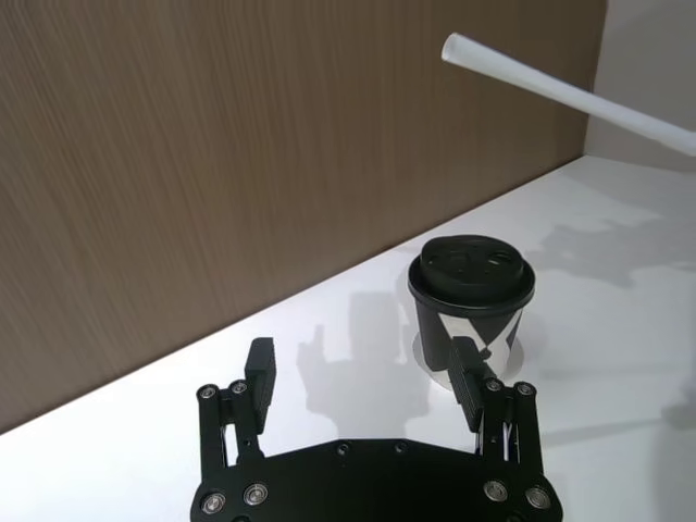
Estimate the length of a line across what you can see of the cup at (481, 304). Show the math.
True size ≈ 6.9 cm
Edge pixels: (416, 301), (522, 306)
Size in pixels = √((522 − 416)² + (306 − 301)²) = 106 px
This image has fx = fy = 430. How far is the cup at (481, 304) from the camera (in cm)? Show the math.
Distance from the camera = focal length × true size ÷ size in pixels = 430 × 6.9 ÷ 106 = 28.0 cm
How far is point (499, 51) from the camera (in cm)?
53.5
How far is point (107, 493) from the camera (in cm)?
28.3
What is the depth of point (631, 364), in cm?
34.1
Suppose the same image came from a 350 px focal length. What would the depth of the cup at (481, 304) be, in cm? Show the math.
Distance from the camera = focal length × true size ÷ size in pixels = 350 × 6.9 ÷ 106 = 22.8 cm
